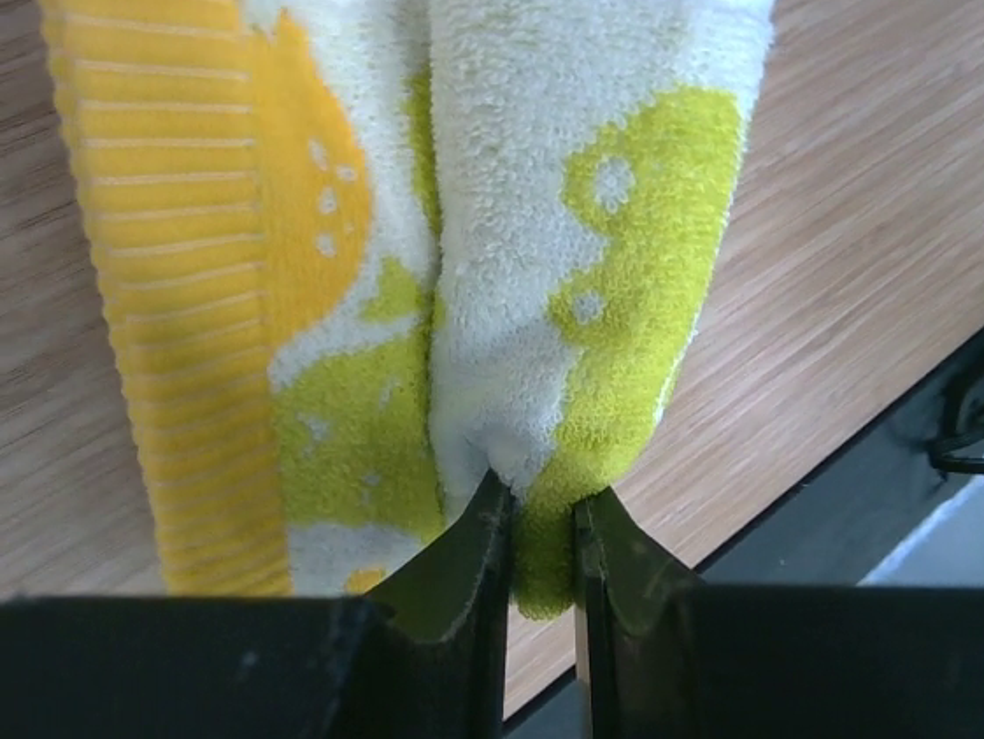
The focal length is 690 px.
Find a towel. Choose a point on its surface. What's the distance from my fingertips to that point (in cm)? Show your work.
Where the fingertips would meet: at (547, 476), depth ≈ 14.9 cm
Towel: at (404, 208), depth ≈ 12.7 cm
Forward = object depth - fingertip depth = 12.7 - 14.9 = -2.2 cm
Right of the fingertips ≈ -2.6 cm
Down from the fingertips ≈ -5.2 cm
Distance = √(forward² + right² + down²) = √((-2.2)² + (-2.6)² + (-5.2)²) = 6.2 cm
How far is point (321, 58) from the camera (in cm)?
10.9
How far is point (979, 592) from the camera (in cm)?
3.4
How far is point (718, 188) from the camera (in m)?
0.12
